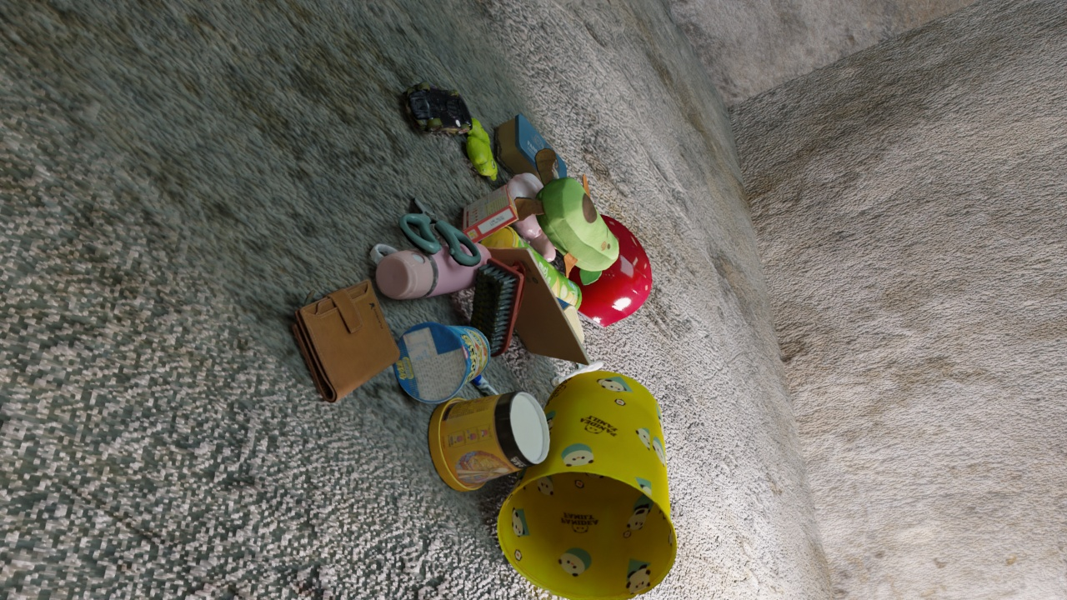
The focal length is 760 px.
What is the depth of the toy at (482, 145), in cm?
126.0
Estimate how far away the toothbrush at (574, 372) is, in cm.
133.6
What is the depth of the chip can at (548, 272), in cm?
124.5
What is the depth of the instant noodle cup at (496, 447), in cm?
96.2
